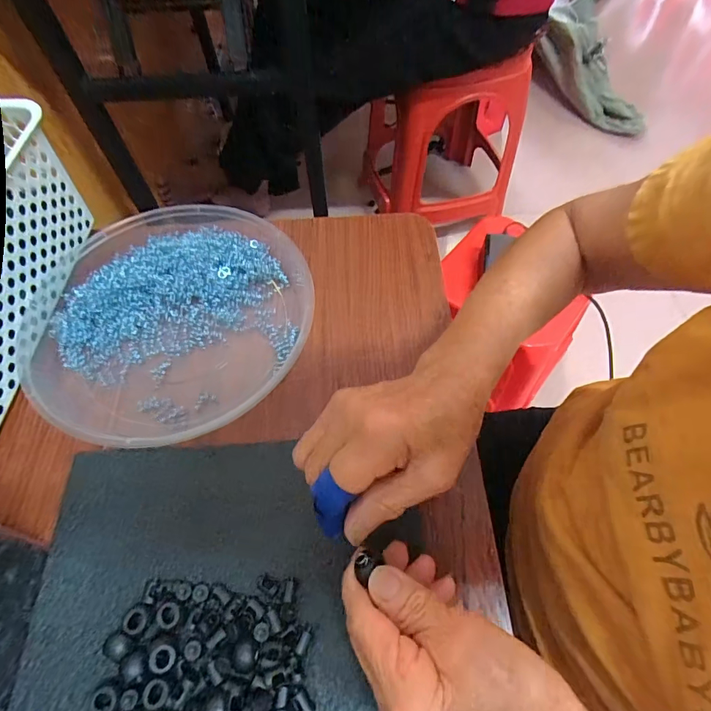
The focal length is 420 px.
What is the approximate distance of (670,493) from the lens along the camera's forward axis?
0.748 feet

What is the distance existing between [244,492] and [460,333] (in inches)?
7.28

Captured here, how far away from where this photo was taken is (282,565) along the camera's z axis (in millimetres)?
267

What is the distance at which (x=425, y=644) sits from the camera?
194 millimetres

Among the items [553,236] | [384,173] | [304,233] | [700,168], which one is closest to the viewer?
[700,168]

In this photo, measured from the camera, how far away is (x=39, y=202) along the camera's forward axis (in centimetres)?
35.3

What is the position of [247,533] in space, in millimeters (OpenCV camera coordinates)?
(-73, 120, 280)

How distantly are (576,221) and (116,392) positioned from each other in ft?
1.263

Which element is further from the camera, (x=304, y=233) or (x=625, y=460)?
(x=304, y=233)

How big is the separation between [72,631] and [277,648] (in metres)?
0.129

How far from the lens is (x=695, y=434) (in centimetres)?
21.8

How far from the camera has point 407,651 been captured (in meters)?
0.190

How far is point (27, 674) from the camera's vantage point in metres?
0.243

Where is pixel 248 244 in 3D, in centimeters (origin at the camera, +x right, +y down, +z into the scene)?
(-10.1, -10.4, 39.0)

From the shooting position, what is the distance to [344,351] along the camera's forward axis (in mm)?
357

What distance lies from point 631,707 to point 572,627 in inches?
1.80

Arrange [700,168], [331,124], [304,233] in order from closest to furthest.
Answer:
[700,168] < [304,233] < [331,124]

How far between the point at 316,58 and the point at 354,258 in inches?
20.74

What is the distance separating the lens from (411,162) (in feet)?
3.222

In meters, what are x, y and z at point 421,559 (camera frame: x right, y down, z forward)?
(0.040, 0.124, 0.253)

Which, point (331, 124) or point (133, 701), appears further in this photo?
point (331, 124)

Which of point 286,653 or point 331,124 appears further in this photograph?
point 331,124

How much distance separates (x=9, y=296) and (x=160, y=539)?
0.226 metres
